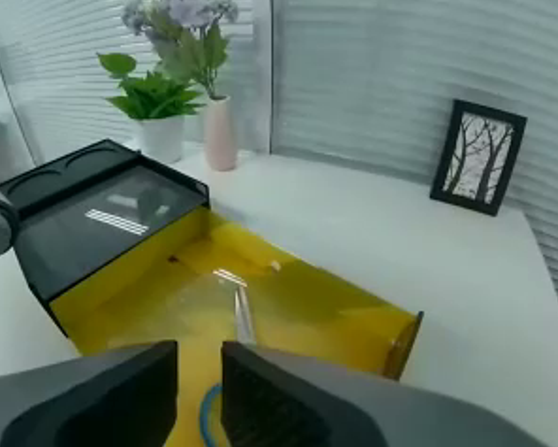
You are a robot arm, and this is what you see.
range to point (x=315, y=413) - 6.3 centimeters
camera-nearest of point (x=72, y=42) and point (x=16, y=148) - Point (x=72, y=42)
point (x=191, y=344) z-depth - 23.7 centimeters
point (x=142, y=285) depth - 27.3 centimeters
point (x=295, y=331) vs point (x=4, y=93) farther - Point (x=4, y=93)
